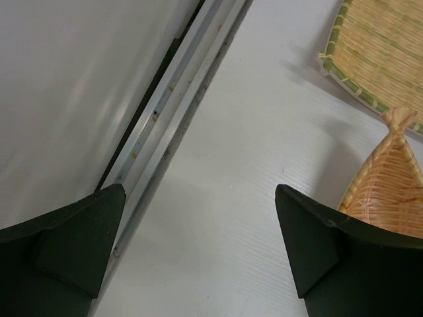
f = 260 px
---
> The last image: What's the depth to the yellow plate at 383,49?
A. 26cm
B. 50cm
A.
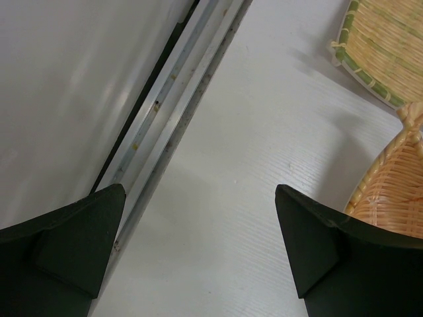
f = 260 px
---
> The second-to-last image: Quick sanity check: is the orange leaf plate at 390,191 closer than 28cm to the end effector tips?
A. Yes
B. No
A.
